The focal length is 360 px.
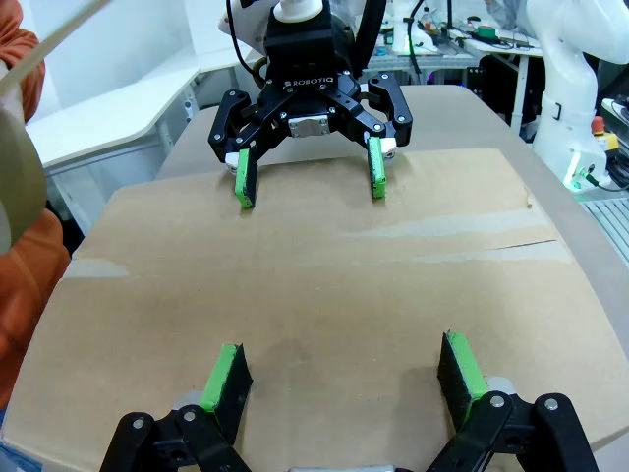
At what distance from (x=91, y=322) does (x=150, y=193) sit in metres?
0.142

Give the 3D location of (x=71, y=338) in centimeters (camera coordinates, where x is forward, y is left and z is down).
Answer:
(16.6, 14.0, 5.6)

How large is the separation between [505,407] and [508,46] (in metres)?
1.831

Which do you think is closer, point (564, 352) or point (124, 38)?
point (564, 352)

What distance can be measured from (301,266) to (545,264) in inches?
5.59

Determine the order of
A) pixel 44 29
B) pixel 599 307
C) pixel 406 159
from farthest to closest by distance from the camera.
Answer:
pixel 44 29 → pixel 406 159 → pixel 599 307

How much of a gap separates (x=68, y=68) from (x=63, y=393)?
183.3 centimetres

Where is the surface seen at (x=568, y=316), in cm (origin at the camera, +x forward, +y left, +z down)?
(14.7, -13.0, 3.8)

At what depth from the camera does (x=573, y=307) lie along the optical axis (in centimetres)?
15.0

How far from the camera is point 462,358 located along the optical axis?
0.112 metres

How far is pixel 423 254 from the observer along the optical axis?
199 millimetres

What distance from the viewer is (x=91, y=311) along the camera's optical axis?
7.15 inches

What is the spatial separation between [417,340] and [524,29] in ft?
7.681

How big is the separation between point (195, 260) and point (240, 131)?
0.113m

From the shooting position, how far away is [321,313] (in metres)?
0.169

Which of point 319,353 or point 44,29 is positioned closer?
point 319,353

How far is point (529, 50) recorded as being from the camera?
4.327 ft

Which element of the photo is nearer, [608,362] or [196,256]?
[608,362]

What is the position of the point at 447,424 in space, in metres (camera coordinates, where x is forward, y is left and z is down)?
(0.119, -0.052, 0.071)

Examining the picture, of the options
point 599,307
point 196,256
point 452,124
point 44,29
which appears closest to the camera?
point 599,307

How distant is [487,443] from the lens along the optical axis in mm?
70

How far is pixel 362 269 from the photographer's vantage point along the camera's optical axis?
0.188 m

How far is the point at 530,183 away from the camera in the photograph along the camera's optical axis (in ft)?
1.326
